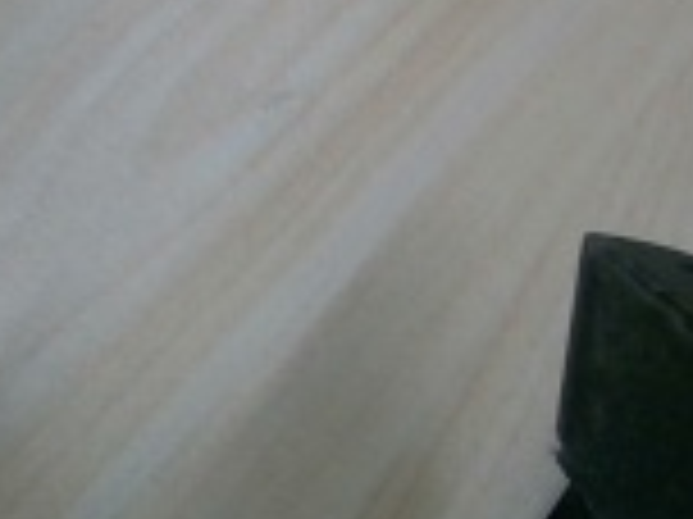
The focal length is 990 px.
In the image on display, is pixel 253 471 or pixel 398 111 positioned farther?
pixel 398 111

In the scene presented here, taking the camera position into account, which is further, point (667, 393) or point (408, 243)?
point (408, 243)

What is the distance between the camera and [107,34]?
0.14 metres

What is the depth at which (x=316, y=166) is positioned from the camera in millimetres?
135

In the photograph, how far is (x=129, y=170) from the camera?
12.9 centimetres

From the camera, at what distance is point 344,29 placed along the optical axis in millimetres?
144

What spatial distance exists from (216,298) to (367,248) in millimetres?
21

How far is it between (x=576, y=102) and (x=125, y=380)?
7.4 cm

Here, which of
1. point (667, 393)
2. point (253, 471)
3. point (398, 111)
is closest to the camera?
point (667, 393)

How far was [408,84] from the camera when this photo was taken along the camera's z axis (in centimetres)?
14.2

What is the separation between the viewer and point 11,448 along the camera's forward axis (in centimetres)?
11.3

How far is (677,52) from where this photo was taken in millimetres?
153

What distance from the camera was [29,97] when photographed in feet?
0.42

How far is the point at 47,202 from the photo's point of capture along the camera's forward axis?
0.410 feet

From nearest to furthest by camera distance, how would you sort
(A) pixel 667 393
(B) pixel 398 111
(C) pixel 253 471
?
(A) pixel 667 393 → (C) pixel 253 471 → (B) pixel 398 111

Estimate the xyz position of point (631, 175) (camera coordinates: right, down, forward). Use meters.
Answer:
(0.038, -0.012, 0.144)

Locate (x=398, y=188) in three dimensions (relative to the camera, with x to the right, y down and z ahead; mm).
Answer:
(6, -10, 136)

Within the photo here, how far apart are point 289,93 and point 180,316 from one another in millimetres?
36

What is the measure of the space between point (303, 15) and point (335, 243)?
1.39 inches

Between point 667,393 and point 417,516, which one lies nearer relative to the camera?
point 667,393

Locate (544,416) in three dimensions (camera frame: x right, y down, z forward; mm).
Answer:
(23, 19, 129)

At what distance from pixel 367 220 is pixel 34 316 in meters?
0.04
